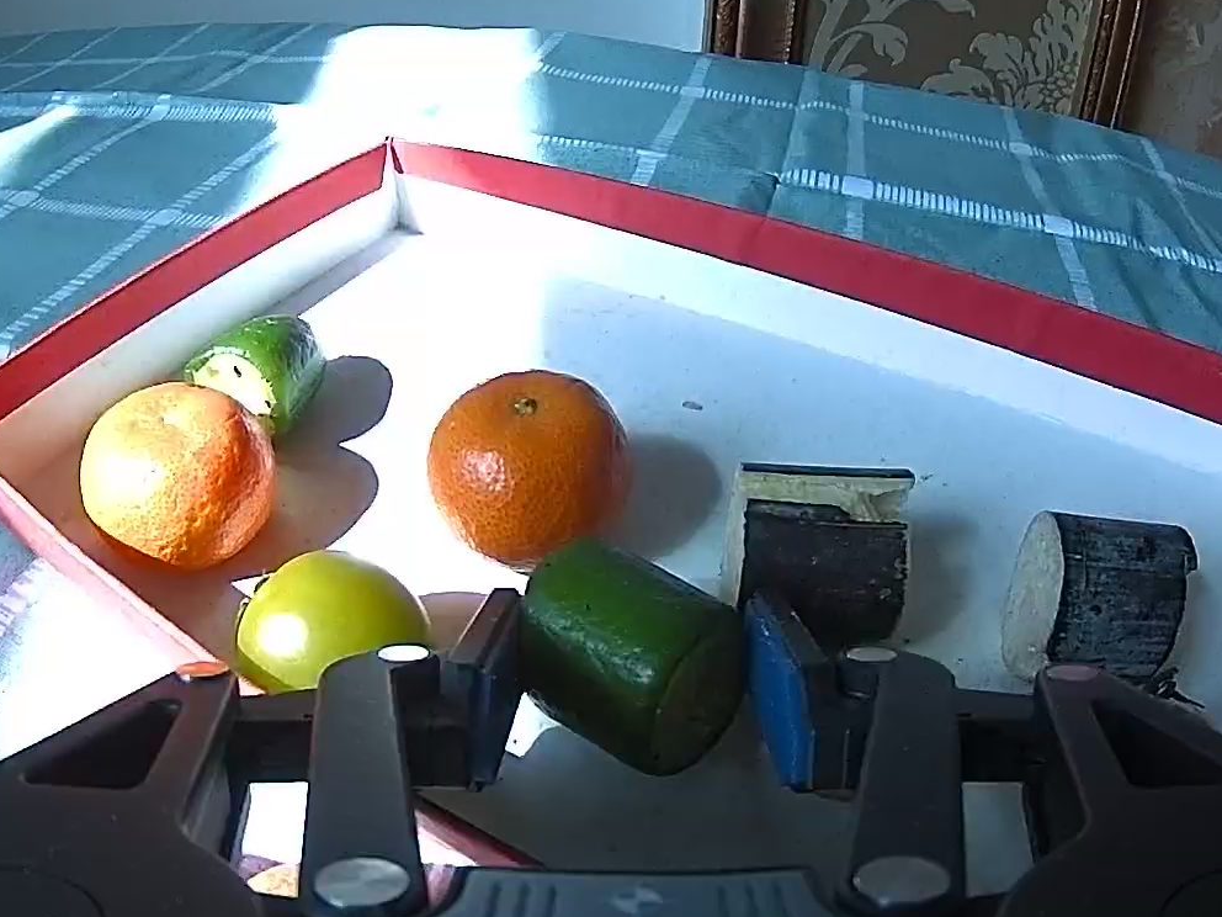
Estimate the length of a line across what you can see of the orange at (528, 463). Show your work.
True size ~ 4.1 cm
Opposite edges: (439, 510), (616, 418)
Size in the image = sqrt((616 - 439)**2 + (510 - 418)**2) = 199 px
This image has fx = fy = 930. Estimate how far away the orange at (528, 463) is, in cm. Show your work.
Depth = focal length * true size / size in the image = 930 * 4.1 / 199 = 19.2 cm
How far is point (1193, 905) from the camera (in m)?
0.047
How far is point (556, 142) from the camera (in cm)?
40.5
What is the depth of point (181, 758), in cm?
6.8
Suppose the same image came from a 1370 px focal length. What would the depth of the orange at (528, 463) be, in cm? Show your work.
Depth = focal length * true size / size in the image = 1370 * 4.1 / 199 = 28.2 cm
